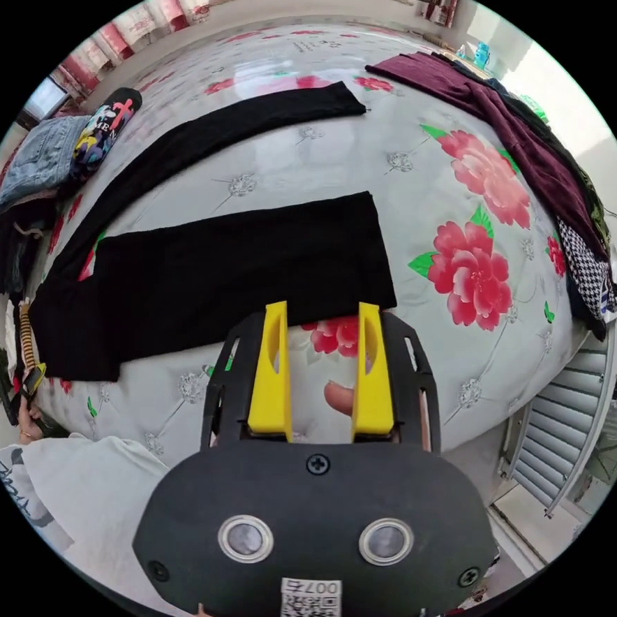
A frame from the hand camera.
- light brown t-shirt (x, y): not in this picture
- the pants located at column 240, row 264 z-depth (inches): 8.7
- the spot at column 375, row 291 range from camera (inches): 8.4
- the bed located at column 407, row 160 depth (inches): 9.0
